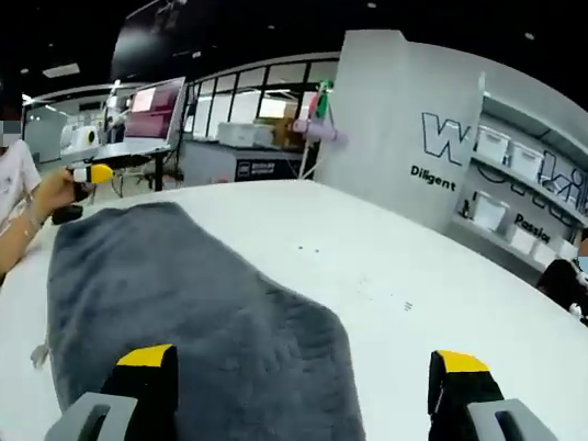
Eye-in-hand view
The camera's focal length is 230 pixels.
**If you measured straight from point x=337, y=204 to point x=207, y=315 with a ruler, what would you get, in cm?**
about 65.4 cm

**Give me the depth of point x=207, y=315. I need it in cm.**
about 23.9 cm

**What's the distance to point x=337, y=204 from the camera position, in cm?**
about 81.8 cm

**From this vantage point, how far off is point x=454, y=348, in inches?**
about 9.5 in

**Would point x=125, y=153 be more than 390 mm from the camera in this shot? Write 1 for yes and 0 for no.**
1

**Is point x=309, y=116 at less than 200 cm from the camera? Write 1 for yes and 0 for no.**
0

